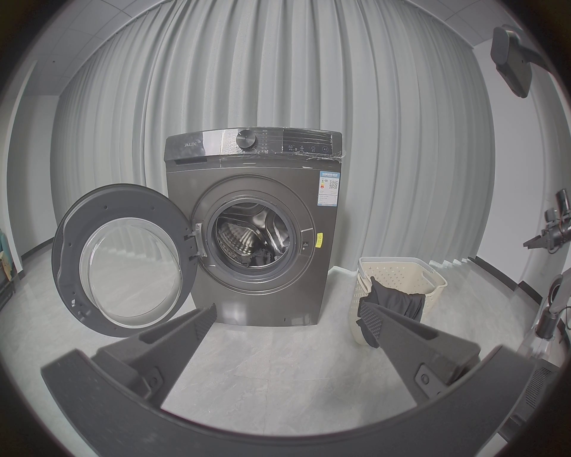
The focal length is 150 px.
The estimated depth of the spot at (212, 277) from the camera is 0.58 m.
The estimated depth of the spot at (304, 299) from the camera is 0.63 m.
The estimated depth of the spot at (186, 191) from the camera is 0.47 m.
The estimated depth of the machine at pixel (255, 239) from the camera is 0.82 m.
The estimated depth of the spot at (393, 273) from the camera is 0.69 m.
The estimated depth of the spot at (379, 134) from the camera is 0.83 m.
